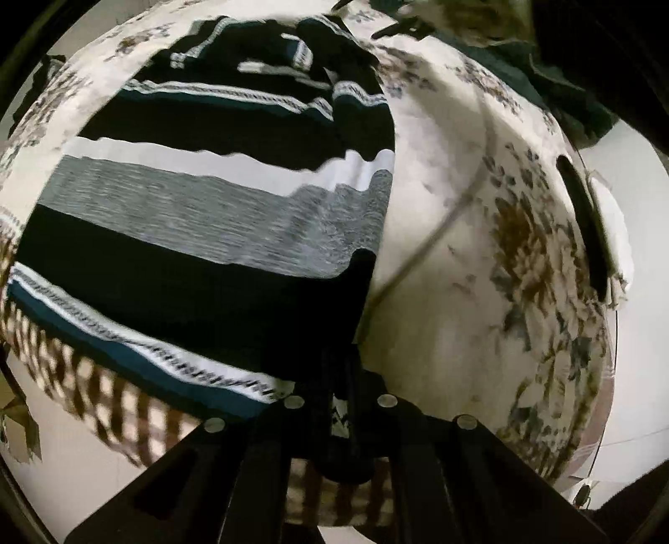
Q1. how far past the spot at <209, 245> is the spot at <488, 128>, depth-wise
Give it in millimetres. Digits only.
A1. 140

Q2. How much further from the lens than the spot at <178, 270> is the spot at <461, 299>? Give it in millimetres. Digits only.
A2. 44

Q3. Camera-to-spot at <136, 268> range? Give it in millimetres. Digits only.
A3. 167

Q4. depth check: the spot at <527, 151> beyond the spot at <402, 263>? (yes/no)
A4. yes

